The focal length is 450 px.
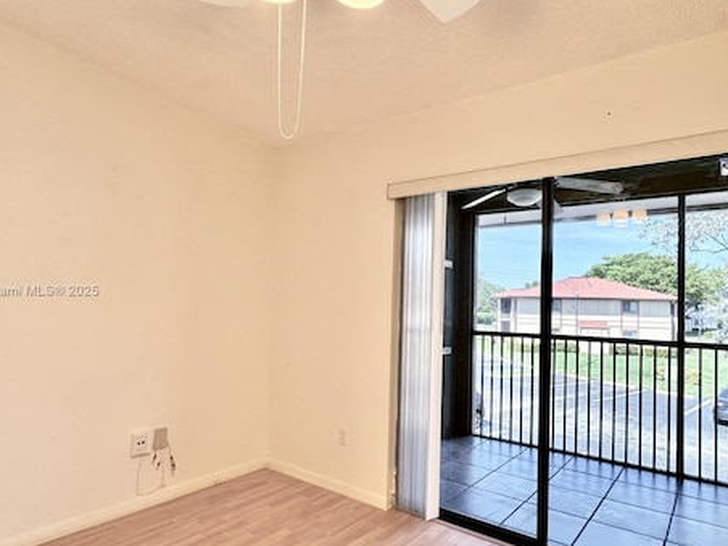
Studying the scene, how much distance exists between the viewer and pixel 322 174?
10.5ft

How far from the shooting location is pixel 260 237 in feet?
11.1

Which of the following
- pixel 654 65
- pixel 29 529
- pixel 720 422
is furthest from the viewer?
pixel 720 422

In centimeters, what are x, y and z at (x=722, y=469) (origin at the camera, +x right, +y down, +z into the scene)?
(246, 135, 283)

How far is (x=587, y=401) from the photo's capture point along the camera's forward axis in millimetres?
3463

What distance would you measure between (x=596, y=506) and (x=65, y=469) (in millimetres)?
2950

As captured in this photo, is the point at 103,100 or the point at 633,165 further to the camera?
the point at 103,100

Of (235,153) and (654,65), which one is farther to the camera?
(235,153)

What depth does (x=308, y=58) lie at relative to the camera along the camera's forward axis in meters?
2.26

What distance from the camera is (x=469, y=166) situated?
2461 mm

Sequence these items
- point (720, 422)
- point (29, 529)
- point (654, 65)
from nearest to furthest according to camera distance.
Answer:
point (654, 65) < point (29, 529) < point (720, 422)

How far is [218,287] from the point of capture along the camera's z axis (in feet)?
10.3

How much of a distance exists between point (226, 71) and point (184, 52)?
211mm

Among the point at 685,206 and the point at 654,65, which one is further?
the point at 685,206

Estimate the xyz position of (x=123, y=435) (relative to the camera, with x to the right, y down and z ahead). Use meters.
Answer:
(-1.33, 0.92, 2.65)

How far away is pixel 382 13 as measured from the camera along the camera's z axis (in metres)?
1.87

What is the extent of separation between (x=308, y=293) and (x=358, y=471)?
4.00 ft

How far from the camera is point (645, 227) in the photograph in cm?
300

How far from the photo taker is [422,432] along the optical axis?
261 cm

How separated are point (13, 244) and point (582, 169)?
106 inches

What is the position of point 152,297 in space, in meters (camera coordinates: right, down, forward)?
(-1.23, 0.15, 2.80)

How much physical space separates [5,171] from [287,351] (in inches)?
72.2

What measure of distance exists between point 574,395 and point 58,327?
3496mm
